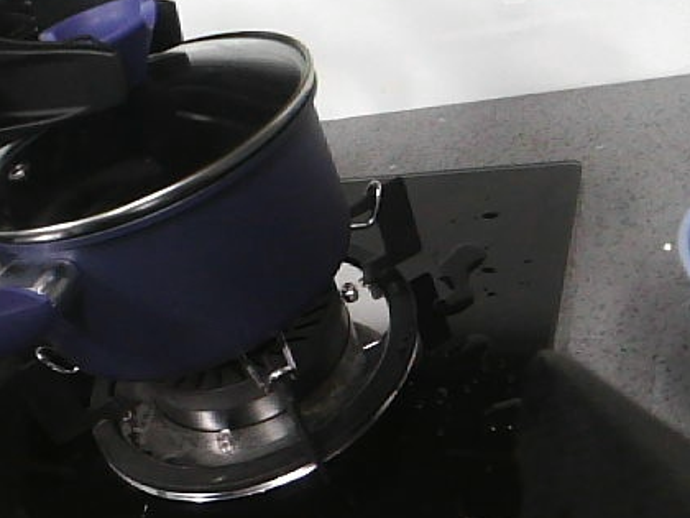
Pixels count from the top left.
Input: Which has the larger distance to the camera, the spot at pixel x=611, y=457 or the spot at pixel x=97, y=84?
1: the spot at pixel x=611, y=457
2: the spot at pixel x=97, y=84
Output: 2
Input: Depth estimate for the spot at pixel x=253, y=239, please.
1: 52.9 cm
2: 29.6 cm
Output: 2
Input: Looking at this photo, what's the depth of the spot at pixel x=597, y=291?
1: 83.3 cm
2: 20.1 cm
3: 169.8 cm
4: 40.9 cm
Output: 4
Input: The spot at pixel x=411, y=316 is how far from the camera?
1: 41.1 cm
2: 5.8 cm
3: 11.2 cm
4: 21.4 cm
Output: 1
